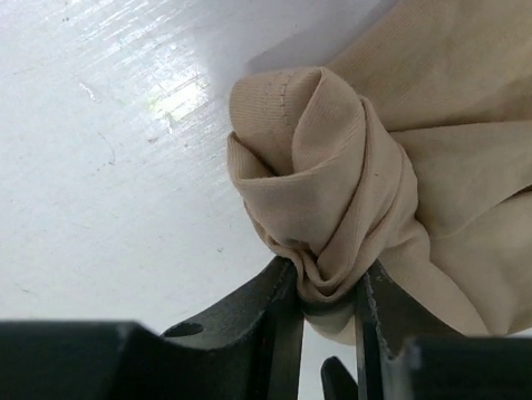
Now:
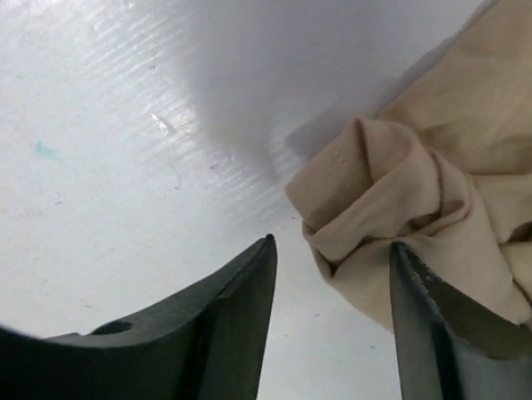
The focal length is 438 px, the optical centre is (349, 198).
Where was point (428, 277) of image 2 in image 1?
on the gripper
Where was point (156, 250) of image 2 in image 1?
[96, 232]
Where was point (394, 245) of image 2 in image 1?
moved
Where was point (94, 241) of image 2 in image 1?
[22, 221]
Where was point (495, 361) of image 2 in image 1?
on the gripper
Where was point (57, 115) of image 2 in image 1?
out of view
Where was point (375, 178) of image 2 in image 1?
moved
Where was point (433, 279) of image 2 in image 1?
on the gripper
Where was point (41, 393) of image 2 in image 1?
on the gripper
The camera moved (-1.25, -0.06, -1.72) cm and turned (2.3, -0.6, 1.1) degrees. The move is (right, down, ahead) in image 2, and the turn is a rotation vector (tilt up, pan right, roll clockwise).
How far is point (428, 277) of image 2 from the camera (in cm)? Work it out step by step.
Match in image 1: it moves with the camera, so can't triangulate
Depth by eye ~ 10.8 cm
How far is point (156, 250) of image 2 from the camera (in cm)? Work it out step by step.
Match in image 1: (96, 232)
Lens distortion: small
Without the rotation = (96, 232) rotated by (-2.3, 0.6, -1.1) degrees = (102, 254)
Parallax in x = 102 - 156 = -54 px
Pixels from centre = 102 - 349 = -247 px
Depth = (focal length * move right - pixels from centre * move ahead) / parallax = (438 * (-1.25) - (-247) * (-1.72)) / (-54) = (-547.5 - 424.84) / (-54) = -972.34 / (-54) = 18.0 cm
